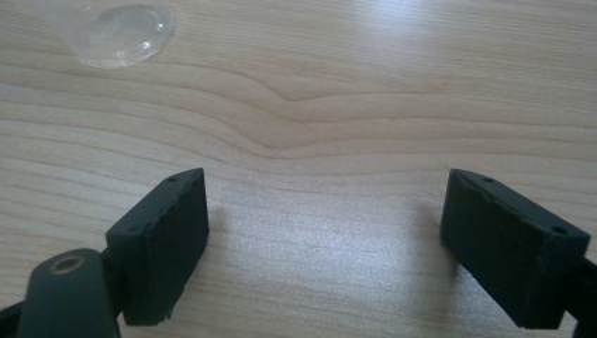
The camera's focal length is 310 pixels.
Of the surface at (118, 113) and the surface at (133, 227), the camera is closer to the surface at (133, 227).
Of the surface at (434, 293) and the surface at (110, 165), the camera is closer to the surface at (434, 293).
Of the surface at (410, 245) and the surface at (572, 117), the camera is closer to the surface at (410, 245).
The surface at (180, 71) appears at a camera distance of fourteen centimetres.
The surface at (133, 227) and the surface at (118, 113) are nine centimetres apart.
